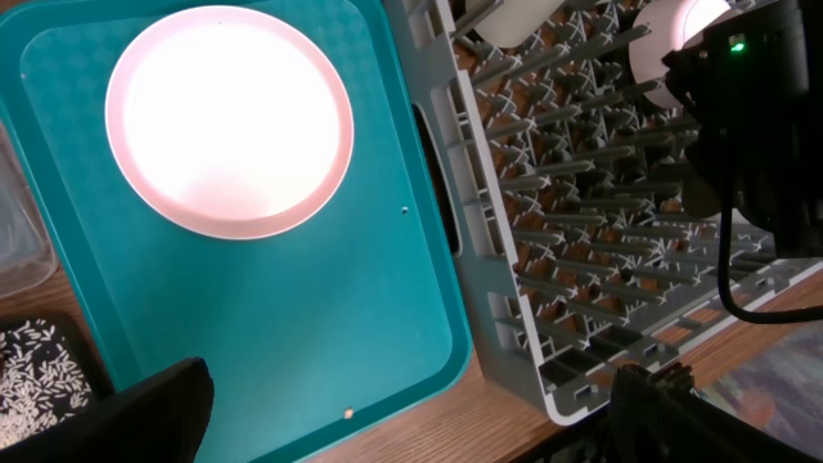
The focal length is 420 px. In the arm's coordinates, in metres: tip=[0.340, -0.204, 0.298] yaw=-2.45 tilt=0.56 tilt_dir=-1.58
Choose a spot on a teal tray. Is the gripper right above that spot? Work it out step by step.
Teal tray: pixel (315, 310)
Spot straight below the gripper: (285, 256)
Error right in the image ≈ 0.027 m
Error up in the image ≈ -0.051 m
Image right, in the arm's axes = (cos(yaw), sin(yaw)) = (cos(-2.45), sin(-2.45)) = (-0.770, -0.638)
Image up, in the arm's axes = (-sin(yaw), cos(yaw)) = (0.638, -0.770)
Move = error right × image right + error up × image up = 0.027 × (-0.770, -0.638) + (-0.051) × (0.638, -0.770) = (-0.053, 0.022) m
Goal = tip + move = (0.340, -0.204) + (-0.053, 0.022) = (0.287, -0.182) m
Length of the move = √((-0.053)² + 0.022²) = 0.057 m
Lined up (within 0.02 m)? 0.057 ≥ 0.02, so no
